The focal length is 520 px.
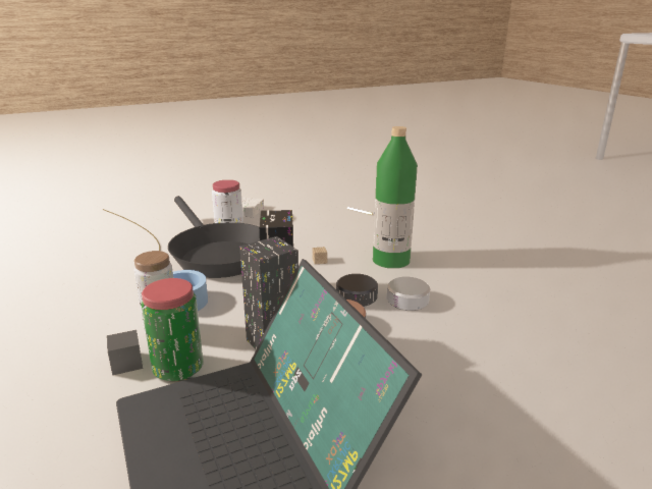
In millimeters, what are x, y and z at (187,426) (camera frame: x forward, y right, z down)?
(719, -191, 251)

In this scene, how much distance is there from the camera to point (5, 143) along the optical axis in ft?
7.459

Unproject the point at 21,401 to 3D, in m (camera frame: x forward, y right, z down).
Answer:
(0.780, -0.456, 0.236)

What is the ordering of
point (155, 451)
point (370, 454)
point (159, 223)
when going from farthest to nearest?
point (159, 223) > point (155, 451) > point (370, 454)

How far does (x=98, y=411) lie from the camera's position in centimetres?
76.2

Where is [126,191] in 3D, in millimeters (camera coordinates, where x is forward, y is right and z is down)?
(1682, -645, -173)

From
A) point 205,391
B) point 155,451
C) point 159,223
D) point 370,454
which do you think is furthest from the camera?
point 159,223

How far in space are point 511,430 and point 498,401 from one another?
2.29 inches

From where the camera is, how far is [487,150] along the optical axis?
85.96 inches

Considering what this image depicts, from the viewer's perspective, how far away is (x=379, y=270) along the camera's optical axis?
1176 mm

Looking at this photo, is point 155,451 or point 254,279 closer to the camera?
point 155,451

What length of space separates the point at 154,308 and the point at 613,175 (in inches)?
67.42

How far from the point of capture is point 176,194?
1.656 metres

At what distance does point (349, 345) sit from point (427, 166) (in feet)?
4.598

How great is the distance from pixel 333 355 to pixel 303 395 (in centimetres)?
7.8

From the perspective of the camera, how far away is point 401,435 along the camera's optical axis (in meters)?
0.720

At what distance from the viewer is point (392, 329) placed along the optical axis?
959mm

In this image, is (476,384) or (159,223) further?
(159,223)

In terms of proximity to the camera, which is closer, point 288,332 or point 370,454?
point 370,454

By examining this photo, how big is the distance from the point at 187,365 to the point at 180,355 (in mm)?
25

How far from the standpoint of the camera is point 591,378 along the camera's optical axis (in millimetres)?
833

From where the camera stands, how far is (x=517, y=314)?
1.008m

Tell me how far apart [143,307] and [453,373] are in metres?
0.500
